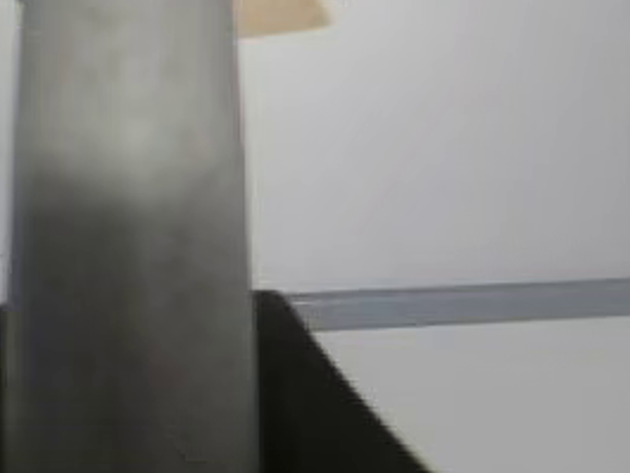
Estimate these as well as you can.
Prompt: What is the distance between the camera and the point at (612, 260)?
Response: 255 millimeters

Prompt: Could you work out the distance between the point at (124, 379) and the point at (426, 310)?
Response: 168 millimeters

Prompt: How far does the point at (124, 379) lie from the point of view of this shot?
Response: 86 millimeters

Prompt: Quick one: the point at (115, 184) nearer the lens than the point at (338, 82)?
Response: yes

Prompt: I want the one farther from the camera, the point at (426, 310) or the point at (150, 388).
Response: the point at (426, 310)

